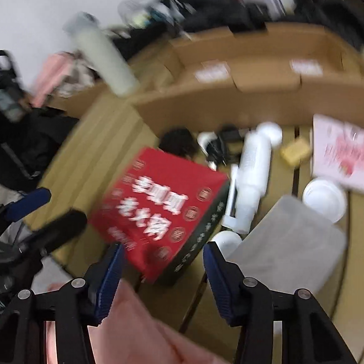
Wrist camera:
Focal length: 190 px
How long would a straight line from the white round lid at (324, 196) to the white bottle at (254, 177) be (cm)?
6.7 cm
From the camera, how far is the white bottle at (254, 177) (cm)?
16.0 cm
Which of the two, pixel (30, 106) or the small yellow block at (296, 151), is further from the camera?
pixel (30, 106)
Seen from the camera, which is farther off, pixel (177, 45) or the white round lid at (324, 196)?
pixel (177, 45)
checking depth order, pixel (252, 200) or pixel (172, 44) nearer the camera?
pixel (252, 200)
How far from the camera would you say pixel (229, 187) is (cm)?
16.3 cm
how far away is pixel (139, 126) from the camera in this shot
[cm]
30.8 cm
